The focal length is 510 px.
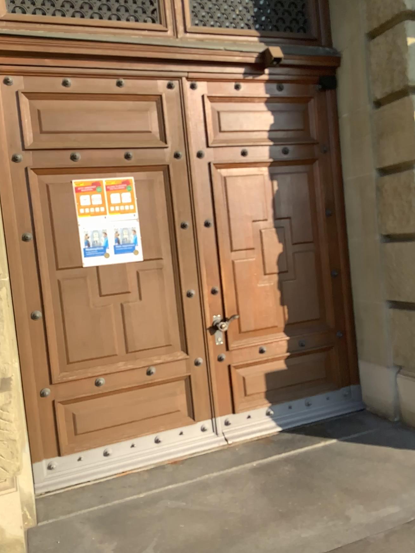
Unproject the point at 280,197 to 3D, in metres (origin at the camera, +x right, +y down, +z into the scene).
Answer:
(0.58, -0.63, 4.03)

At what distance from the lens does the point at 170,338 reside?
12.3 ft

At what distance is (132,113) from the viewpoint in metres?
3.58

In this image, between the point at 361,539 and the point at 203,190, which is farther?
the point at 203,190

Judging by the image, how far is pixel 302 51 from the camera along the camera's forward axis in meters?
3.95

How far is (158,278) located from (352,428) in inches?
75.0

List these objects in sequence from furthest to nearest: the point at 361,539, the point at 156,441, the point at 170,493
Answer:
the point at 156,441
the point at 170,493
the point at 361,539

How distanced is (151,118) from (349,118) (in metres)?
1.61

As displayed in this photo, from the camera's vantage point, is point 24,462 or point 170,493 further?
point 170,493

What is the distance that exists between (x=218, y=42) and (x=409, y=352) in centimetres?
273

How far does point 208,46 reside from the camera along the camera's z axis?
3.69 m

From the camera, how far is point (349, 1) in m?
3.83

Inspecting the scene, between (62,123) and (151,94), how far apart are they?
0.67 m

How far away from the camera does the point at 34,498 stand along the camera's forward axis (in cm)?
320

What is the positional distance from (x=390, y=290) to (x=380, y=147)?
1.08 m

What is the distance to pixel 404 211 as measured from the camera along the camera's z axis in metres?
3.61

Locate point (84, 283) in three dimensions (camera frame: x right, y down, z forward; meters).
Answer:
(-0.85, 0.05, 3.50)

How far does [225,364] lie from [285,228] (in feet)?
3.87

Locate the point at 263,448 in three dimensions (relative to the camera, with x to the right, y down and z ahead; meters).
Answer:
(0.41, 1.25, 3.72)

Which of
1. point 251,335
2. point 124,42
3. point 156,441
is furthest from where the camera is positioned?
point 251,335

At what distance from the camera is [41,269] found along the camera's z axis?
339 centimetres

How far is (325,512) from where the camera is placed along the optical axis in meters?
2.82
